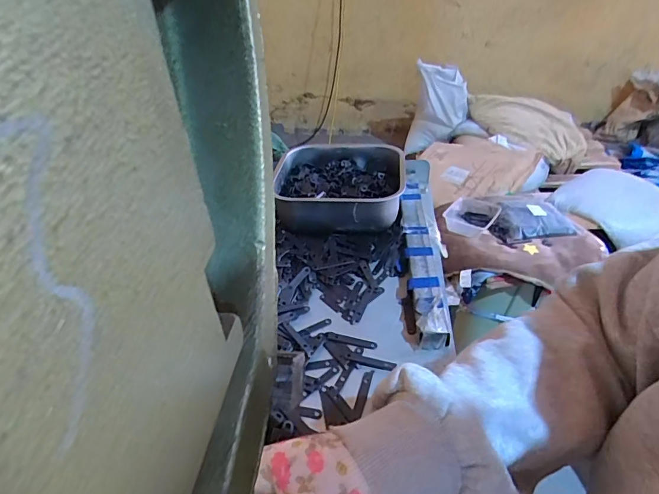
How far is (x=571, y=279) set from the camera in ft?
1.107

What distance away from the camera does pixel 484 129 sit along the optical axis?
224.1 cm

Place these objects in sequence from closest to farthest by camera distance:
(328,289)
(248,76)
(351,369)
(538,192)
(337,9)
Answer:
(248,76) < (351,369) < (328,289) < (538,192) < (337,9)

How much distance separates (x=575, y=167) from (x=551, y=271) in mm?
1428

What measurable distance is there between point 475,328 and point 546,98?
74.88 inches

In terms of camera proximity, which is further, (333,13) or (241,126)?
(333,13)

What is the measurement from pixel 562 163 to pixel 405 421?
6.935ft

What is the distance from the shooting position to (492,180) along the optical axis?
6.417 ft

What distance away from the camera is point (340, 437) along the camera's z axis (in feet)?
0.852

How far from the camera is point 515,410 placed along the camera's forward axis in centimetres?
27.9

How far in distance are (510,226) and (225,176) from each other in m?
1.048

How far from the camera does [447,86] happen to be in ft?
7.481

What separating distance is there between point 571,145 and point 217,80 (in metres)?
2.274

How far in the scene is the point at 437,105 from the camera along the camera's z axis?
2309 mm

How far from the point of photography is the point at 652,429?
256mm

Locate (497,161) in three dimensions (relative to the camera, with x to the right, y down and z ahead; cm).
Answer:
(75.8, -38.6, 202.2)

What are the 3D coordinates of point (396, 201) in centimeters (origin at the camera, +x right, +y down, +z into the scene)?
(8.3, -5.7, 56.0)

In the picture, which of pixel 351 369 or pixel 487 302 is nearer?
pixel 351 369

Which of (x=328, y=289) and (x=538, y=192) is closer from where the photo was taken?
(x=328, y=289)

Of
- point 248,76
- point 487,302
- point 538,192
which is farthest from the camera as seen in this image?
point 538,192

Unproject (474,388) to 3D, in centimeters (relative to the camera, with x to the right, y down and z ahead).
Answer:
(9.4, 9.2, 29.0)

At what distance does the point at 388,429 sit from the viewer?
26.6cm

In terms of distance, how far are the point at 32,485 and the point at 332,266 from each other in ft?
1.571
